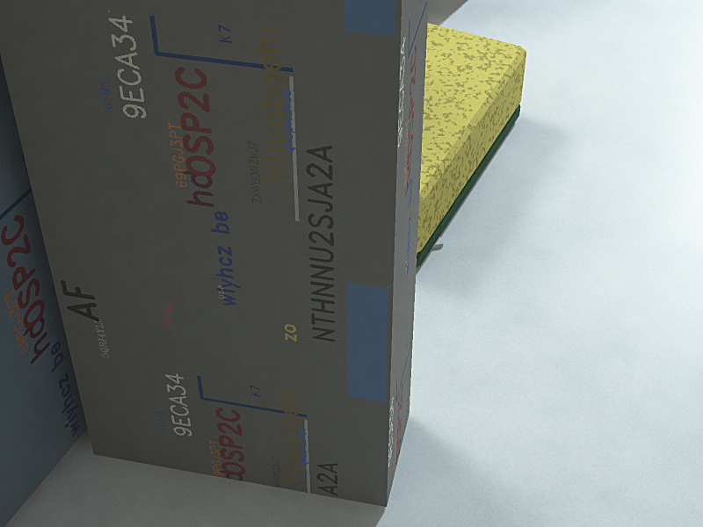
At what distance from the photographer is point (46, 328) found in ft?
1.09

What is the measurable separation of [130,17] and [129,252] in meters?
0.07

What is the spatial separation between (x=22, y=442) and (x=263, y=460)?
6.9 cm

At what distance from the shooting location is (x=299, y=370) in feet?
1.04

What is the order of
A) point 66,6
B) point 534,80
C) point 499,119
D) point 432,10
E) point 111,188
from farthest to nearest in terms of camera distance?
point 432,10 → point 534,80 → point 499,119 → point 111,188 → point 66,6

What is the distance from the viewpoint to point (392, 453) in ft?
1.13

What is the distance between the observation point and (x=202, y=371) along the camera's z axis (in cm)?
32.7

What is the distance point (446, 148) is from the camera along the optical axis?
42.4 centimetres

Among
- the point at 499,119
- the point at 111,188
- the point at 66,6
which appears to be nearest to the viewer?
the point at 66,6

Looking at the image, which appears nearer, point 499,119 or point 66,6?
point 66,6

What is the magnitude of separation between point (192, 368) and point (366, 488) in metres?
0.06

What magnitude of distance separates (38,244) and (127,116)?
0.202ft

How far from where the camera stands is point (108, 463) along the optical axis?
1.191 feet

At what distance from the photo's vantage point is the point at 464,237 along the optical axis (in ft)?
1.45

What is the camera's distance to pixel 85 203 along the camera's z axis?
29.4cm

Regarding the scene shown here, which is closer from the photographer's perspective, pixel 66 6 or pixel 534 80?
pixel 66 6

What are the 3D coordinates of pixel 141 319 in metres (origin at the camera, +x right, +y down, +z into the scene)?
(-0.056, 0.015, 0.318)

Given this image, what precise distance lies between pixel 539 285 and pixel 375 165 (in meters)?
0.17

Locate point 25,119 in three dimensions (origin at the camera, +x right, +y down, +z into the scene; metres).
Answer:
(-0.077, -0.034, 0.280)

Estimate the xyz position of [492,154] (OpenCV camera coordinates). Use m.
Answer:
(0.056, -0.043, 0.472)

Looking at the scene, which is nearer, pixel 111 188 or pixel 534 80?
pixel 111 188

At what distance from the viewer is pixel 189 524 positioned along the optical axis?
1.136 ft
